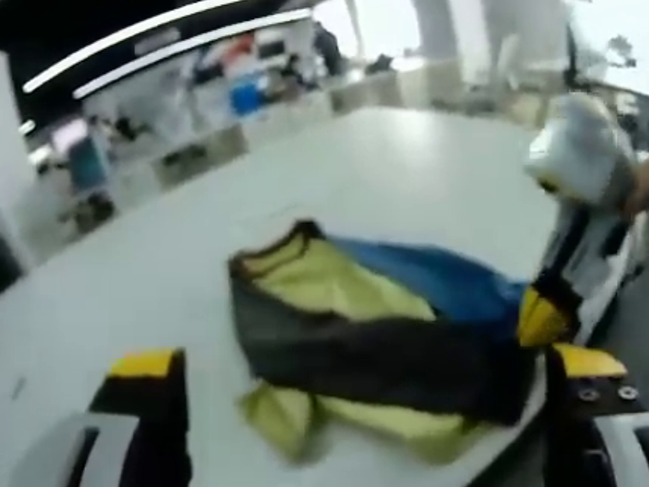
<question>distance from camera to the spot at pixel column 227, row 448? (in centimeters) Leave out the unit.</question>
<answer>26.1</answer>
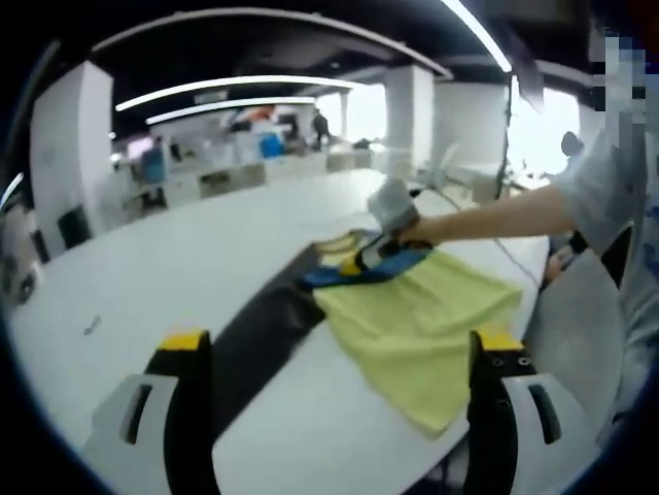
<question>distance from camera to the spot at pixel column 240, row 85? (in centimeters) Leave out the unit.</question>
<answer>440.6</answer>
